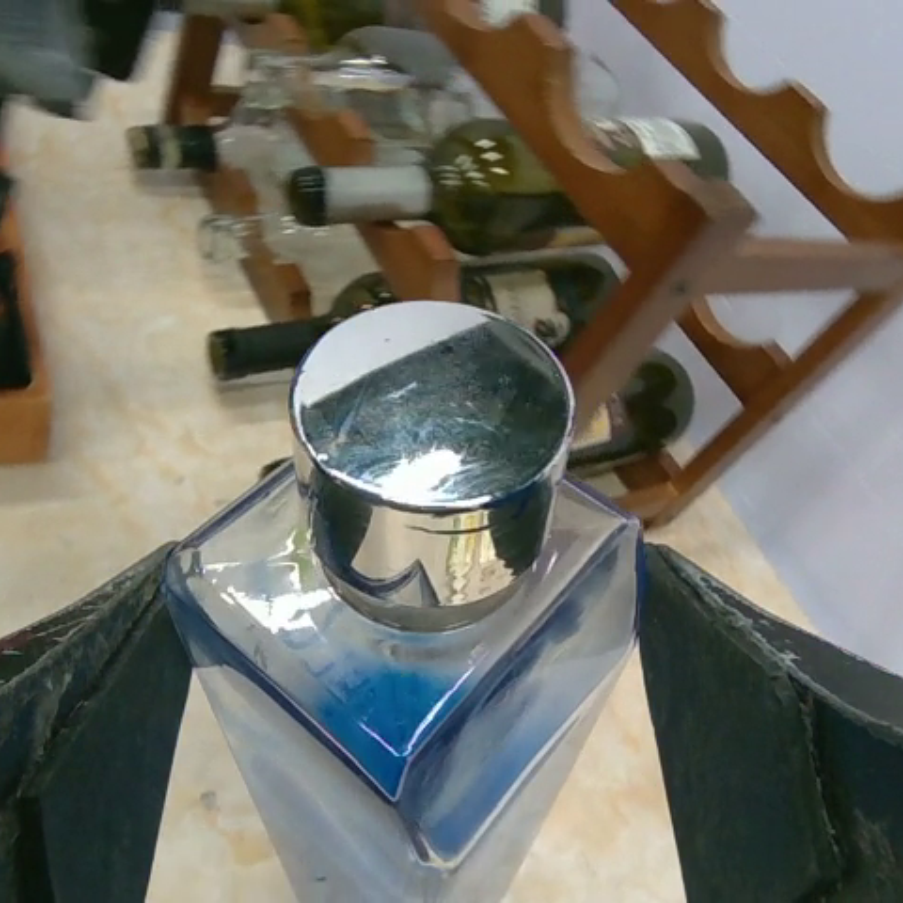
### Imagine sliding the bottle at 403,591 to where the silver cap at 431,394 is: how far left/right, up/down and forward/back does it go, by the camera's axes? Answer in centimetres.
right by 0.4 cm, up by 2.6 cm, back by 0.5 cm

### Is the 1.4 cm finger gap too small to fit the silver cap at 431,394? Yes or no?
yes

